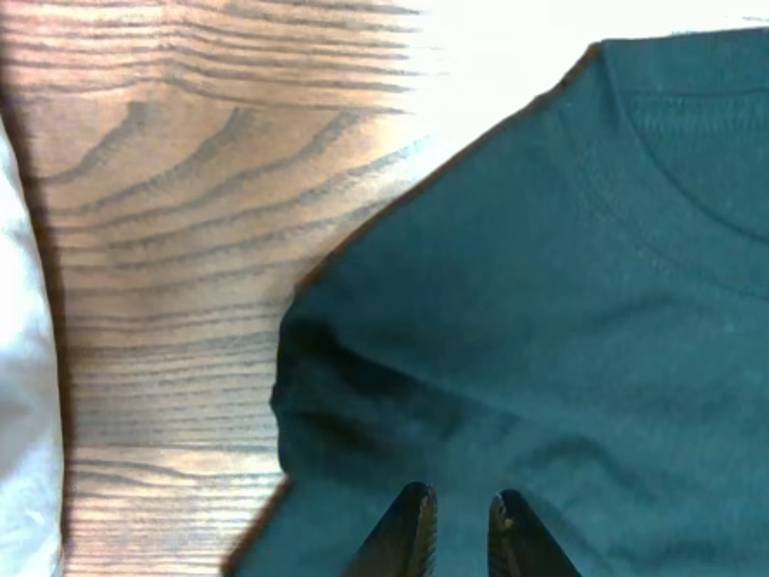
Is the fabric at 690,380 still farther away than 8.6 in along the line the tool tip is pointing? No
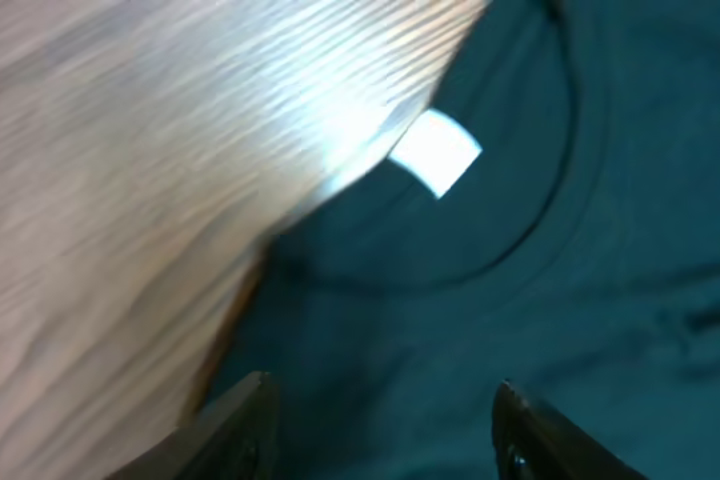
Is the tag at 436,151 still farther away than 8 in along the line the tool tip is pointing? No
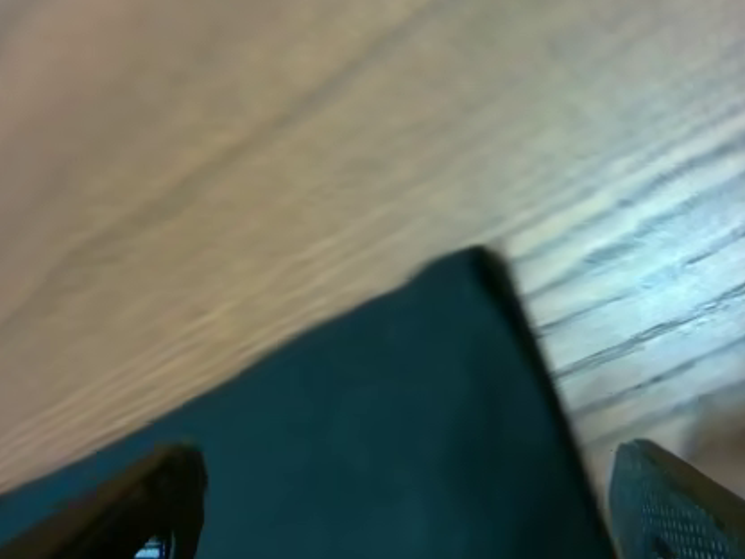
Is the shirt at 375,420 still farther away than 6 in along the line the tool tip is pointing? No
